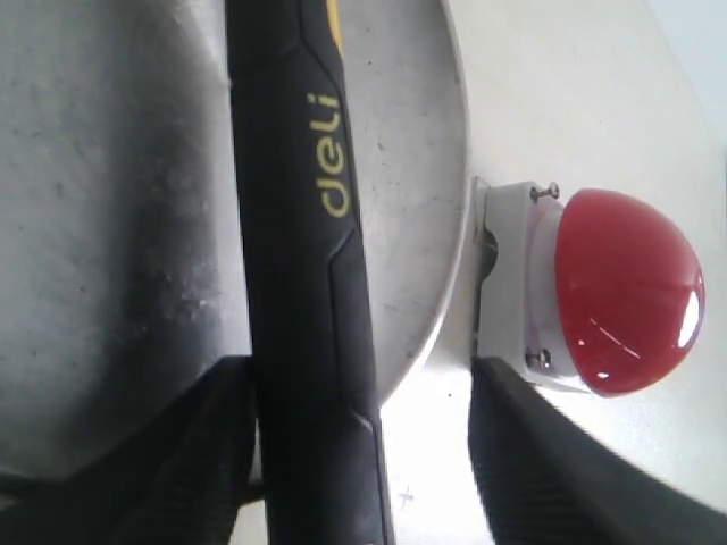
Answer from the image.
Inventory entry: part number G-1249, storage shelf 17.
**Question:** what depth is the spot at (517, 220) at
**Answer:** around 0.239 m

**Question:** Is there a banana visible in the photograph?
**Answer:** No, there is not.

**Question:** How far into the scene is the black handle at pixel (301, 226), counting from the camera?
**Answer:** around 0.103 m

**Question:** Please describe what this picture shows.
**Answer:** A long black object marked "deli" lies across a grey metallic dish, beside a red domed object on a pale base, with two dark, blurred gripper fingers in the foreground.

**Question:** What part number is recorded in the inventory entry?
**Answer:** The recorded part number is G-1249.

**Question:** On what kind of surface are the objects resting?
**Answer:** A plain, light-coloured surface.

